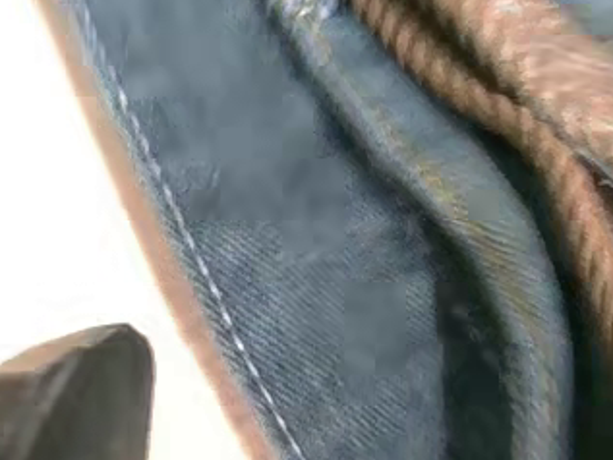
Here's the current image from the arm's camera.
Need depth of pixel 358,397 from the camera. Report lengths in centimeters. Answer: 10.9 centimeters
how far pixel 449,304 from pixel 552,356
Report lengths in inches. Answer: 0.7 inches
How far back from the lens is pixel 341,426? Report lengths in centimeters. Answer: 10.6 centimeters
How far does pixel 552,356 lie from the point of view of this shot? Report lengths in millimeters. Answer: 90 millimeters
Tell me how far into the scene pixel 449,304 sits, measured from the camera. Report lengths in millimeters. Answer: 104 millimeters
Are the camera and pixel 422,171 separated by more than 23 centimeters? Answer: no
